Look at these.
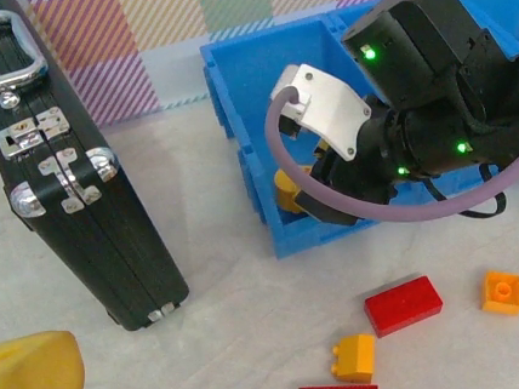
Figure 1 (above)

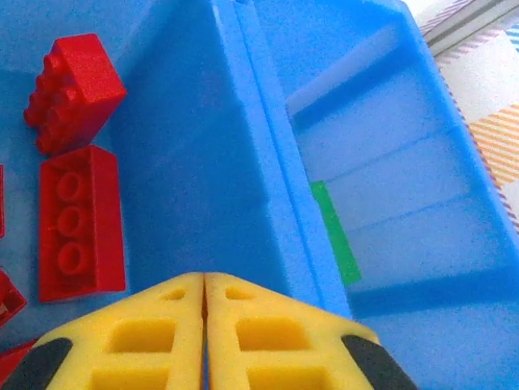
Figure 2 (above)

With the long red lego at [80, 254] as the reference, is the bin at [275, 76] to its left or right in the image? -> right
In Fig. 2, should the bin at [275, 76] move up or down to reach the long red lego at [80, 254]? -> down
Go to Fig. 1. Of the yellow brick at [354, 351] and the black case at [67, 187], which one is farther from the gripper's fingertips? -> the yellow brick
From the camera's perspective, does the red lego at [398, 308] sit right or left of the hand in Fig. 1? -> right
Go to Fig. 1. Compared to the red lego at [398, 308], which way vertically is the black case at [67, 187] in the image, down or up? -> up
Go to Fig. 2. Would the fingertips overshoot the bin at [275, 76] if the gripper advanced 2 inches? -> no
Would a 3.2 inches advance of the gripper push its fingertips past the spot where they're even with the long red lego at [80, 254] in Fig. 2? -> yes
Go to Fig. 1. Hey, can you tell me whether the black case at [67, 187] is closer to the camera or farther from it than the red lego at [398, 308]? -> closer
